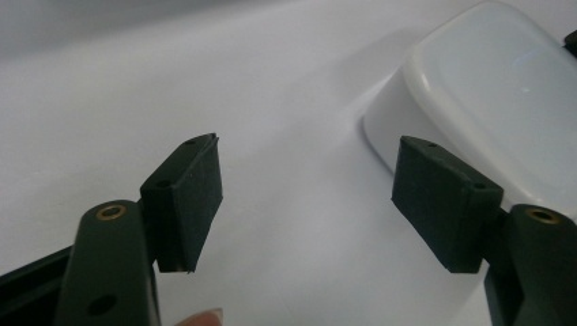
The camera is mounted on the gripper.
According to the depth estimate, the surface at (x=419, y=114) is 147 mm from the camera.
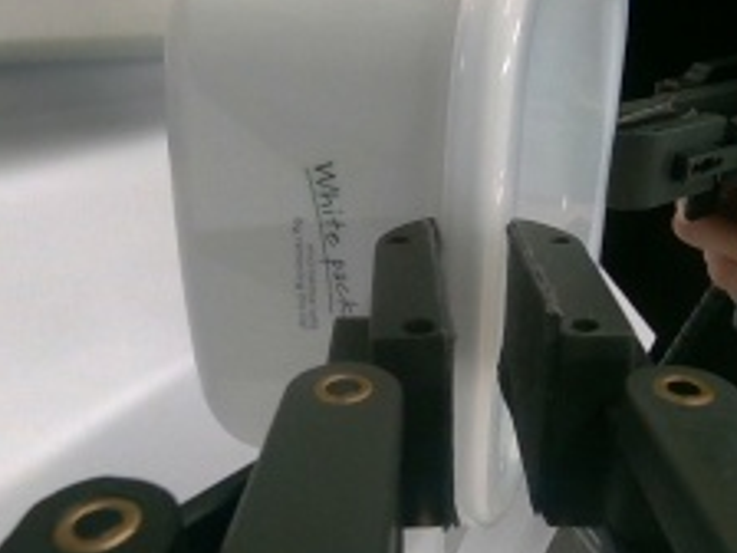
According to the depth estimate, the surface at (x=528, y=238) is 105 mm from the camera.
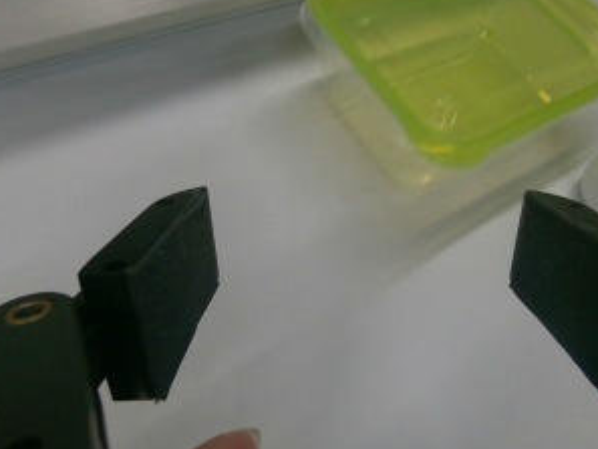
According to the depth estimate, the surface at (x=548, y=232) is 91 mm from the camera.
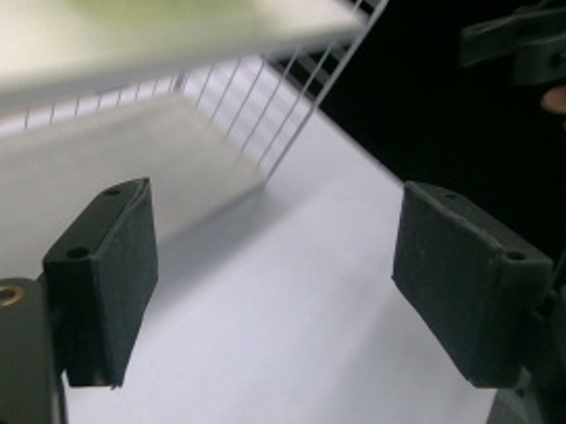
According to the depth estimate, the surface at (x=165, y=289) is 360 mm from the camera.
